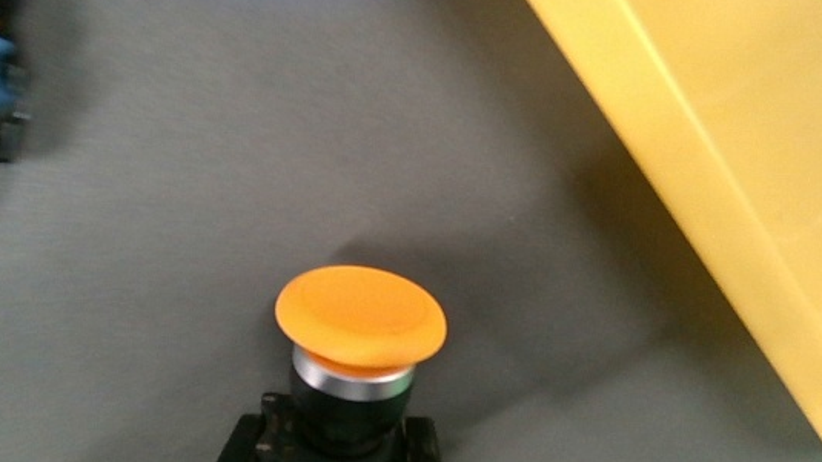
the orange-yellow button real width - 38 millimeters
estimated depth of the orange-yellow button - 129 millimeters
